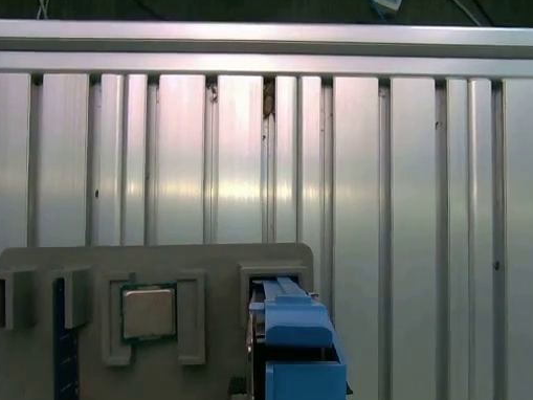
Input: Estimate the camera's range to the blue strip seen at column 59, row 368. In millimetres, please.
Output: 251
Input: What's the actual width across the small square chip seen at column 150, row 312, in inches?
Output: 1.2
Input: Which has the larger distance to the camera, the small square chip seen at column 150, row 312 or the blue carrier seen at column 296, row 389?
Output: small square chip
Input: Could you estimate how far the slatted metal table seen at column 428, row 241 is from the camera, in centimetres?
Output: 28.7
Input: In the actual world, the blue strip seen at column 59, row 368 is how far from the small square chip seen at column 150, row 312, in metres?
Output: 0.063
